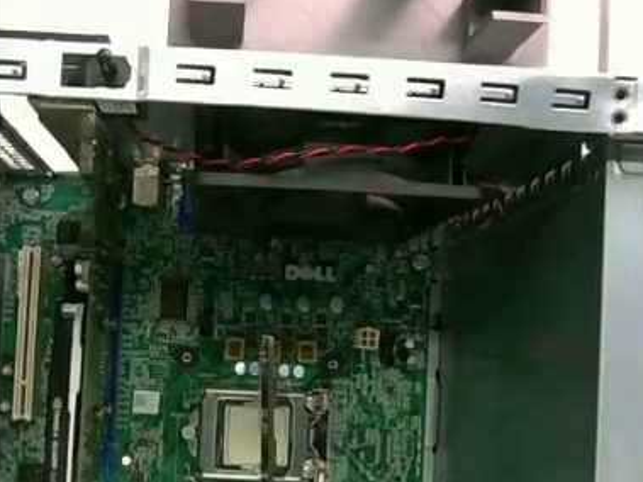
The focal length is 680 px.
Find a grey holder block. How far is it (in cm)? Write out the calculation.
Position in the image: (504, 5)
Edges: (464, 11), (545, 11)
Size in pixels = 545 − 464 = 81 px
Real size ≈ 4.3 cm
Depth = focal length × real size / size in pixels = 680 × 4.3 / 81 = 36.1 cm
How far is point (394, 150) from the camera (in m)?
0.20
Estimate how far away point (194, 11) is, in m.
0.33
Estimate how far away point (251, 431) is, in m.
0.34
